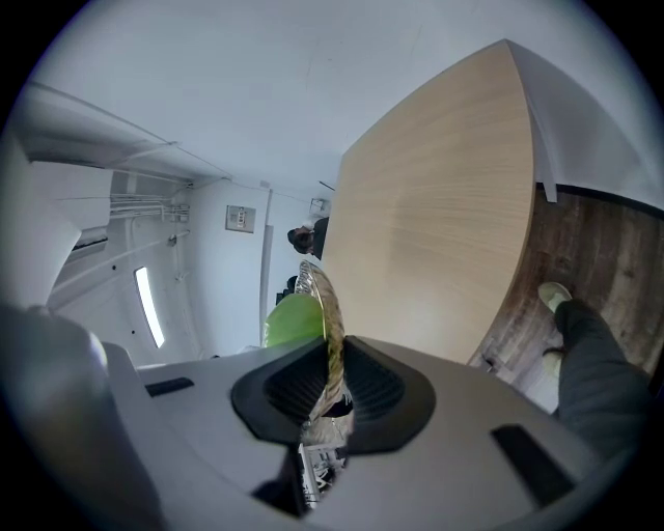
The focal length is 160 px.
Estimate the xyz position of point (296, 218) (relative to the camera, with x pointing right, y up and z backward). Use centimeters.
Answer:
(-77.8, 93.1, -300.5)

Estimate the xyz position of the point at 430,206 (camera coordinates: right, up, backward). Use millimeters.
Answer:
(183, 112, -264)

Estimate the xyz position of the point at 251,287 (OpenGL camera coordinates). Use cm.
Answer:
(-185.6, -51.3, -321.2)

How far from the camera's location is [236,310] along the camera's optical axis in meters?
3.287

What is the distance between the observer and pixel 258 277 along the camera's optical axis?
10.443 feet

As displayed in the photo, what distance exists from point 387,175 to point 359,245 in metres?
0.247

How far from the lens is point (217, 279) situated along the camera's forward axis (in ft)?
9.679

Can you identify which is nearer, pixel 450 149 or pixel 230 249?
pixel 450 149

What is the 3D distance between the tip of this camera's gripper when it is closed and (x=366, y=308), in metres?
0.369

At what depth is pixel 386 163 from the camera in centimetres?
42.5

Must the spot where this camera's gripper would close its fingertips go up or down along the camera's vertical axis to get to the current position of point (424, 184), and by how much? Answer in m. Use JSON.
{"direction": "up", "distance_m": 0.221}

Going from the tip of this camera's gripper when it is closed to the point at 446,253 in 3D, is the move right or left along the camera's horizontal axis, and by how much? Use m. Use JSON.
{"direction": "right", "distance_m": 0.191}

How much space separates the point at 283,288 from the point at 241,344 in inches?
84.88

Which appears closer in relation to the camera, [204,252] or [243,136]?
[243,136]

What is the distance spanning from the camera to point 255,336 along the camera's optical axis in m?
3.649

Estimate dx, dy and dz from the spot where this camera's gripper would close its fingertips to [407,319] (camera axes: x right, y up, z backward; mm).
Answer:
(154, -60, -185)

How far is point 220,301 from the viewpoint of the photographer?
3.116 metres

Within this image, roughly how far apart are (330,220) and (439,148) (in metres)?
0.822

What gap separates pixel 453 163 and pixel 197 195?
3.783 meters

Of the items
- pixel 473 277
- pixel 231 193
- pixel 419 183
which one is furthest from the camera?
pixel 231 193

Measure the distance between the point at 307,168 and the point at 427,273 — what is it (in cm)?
153.4

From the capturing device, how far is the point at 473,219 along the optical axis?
18.0 centimetres

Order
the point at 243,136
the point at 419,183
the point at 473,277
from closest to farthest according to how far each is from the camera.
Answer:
the point at 473,277
the point at 419,183
the point at 243,136

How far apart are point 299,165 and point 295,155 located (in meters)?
0.260

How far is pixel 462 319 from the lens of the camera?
0.183 metres

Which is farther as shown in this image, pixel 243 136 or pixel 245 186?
pixel 245 186

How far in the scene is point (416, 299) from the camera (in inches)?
10.95
